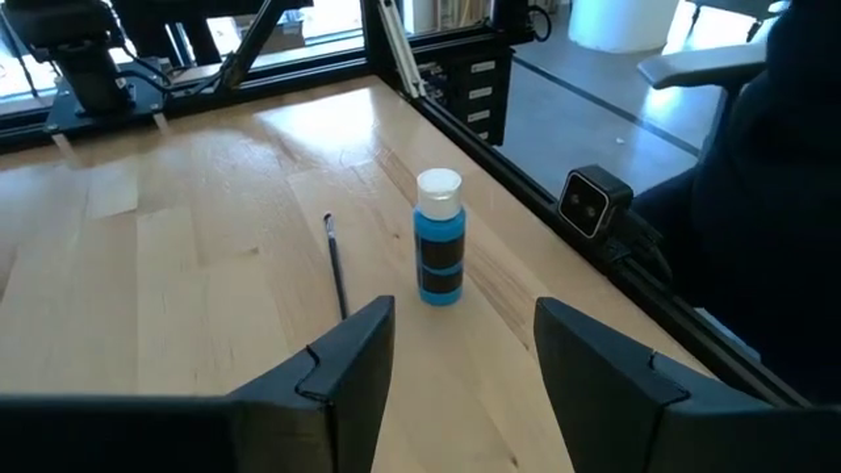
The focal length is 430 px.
- Please say distance from gripper finger tip until the blue paint bottle. Reply in plain English.
- 152 millimetres.
